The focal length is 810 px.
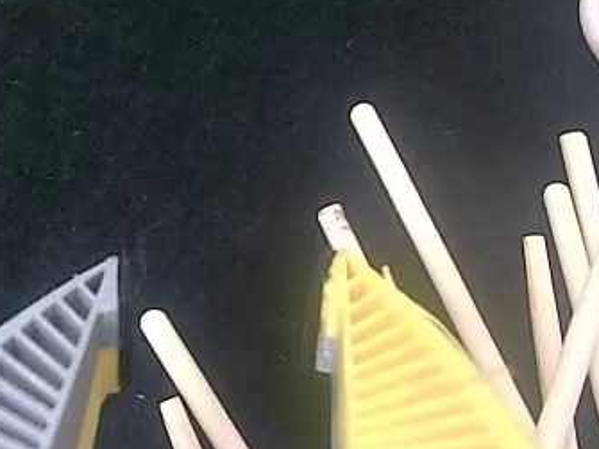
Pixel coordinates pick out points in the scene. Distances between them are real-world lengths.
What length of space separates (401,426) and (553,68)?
0.122m

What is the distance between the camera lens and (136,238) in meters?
0.166

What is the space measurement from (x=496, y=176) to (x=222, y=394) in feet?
0.253

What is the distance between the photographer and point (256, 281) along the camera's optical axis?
16.9 cm

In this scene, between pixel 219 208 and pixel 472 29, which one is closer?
pixel 219 208

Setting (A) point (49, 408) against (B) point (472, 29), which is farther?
(B) point (472, 29)

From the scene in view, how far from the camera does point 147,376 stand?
0.524 ft

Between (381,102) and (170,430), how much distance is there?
0.084 m

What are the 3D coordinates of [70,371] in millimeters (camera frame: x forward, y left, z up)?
(95, 27, -17)

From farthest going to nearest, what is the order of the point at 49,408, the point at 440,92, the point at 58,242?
the point at 440,92 > the point at 58,242 > the point at 49,408

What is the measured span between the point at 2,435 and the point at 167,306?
0.263 feet

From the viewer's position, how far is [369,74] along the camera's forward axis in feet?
0.609

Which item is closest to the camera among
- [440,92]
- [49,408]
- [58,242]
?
[49,408]

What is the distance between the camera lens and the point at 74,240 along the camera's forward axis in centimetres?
16.3

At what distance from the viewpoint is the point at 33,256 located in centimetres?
16.0

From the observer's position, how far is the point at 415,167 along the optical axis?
0.182 m

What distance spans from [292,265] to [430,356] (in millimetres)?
64

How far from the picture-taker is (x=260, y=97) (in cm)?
17.9

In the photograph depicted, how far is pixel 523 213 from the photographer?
185mm

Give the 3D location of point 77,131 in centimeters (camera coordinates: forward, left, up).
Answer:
(16.8, 4.7, 2.0)

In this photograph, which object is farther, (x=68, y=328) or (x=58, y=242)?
(x=58, y=242)

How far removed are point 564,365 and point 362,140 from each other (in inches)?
2.44

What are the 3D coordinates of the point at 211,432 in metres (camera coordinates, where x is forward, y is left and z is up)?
(0.158, 0.017, -0.040)
